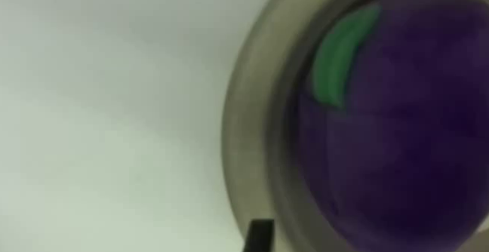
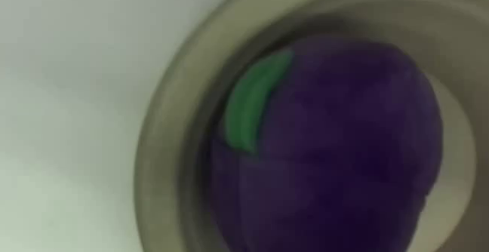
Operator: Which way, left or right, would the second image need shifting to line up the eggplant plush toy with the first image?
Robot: right
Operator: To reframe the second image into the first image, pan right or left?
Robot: left
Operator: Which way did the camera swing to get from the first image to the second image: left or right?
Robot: right
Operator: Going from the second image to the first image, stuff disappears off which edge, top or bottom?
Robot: top
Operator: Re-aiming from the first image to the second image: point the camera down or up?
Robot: up
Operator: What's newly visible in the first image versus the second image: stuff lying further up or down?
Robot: down
